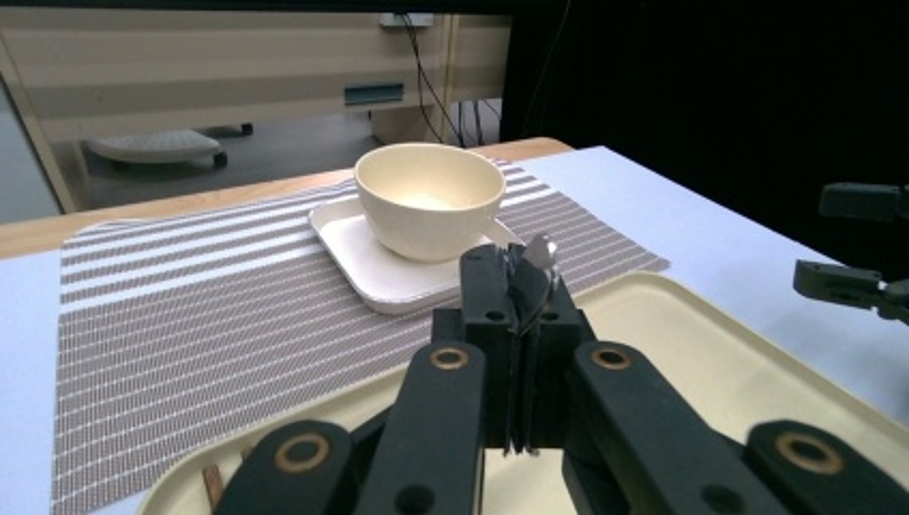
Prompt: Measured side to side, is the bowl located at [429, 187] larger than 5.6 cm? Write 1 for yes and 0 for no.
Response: 1

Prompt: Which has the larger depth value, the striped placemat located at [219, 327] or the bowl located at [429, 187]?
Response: the bowl

